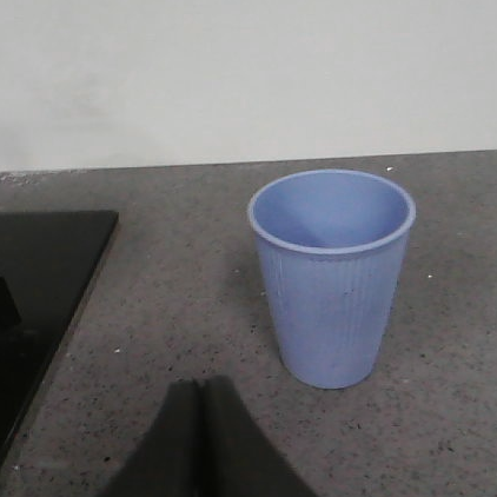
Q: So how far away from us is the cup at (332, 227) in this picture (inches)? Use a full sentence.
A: From the lens, the cup at (332, 227) is about 12.8 inches away.
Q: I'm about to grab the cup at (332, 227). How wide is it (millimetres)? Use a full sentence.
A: The cup at (332, 227) is approximately 68 millimetres in width.
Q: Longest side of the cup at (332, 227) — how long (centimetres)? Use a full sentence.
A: The longest measurement of the cup at (332, 227) is around 11.7 centimetres.
